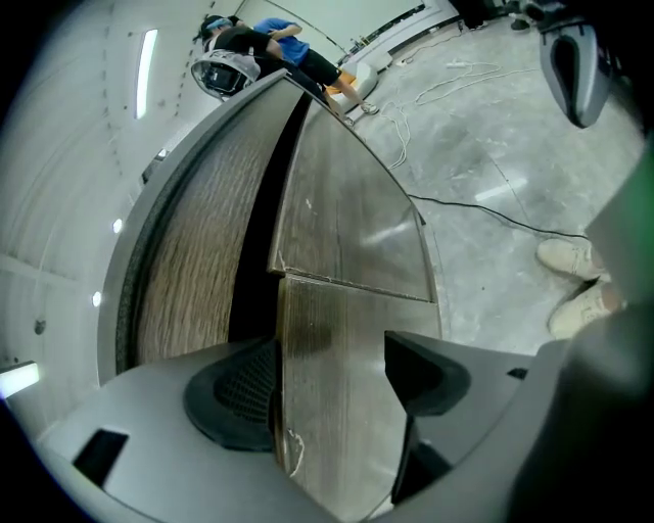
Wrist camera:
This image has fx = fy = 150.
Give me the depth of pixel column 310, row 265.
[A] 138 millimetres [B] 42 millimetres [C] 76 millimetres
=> [A]
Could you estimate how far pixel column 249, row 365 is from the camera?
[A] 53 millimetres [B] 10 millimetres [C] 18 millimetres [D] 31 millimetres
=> [A]
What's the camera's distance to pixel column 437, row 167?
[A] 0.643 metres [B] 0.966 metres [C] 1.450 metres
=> [A]
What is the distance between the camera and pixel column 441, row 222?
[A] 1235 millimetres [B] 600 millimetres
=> [B]
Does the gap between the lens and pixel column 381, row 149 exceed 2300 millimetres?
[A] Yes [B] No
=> [B]
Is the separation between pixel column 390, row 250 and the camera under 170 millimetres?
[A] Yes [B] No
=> [B]
